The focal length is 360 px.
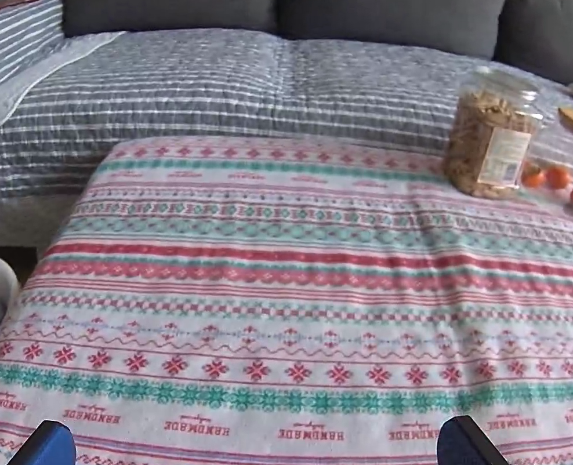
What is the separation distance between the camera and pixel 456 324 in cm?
33.0

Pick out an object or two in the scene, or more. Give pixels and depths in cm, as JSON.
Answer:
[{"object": "patterned table", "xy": [317, 342], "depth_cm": 30.7}]

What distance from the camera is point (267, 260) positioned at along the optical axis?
1.261 ft

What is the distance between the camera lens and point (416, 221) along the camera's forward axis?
457mm

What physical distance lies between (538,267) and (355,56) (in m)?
0.64

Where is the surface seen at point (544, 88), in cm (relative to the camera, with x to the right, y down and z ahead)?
(66.9, -39.3, 87.1)

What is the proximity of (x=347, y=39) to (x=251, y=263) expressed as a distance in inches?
35.34

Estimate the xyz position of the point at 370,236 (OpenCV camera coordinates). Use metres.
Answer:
(0.088, 0.004, 0.426)

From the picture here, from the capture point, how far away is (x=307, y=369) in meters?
0.29

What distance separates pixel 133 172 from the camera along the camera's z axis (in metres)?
0.51

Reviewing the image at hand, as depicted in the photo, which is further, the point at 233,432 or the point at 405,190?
the point at 405,190

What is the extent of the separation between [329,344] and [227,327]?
3.20 inches

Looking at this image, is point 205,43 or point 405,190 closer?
point 405,190

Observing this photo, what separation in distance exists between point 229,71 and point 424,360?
559mm

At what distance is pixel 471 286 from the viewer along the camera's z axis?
1.214 ft

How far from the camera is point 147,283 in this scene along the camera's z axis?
34.8cm

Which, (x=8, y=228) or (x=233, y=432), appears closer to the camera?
(x=233, y=432)

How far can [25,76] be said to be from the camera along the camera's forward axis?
0.64 meters
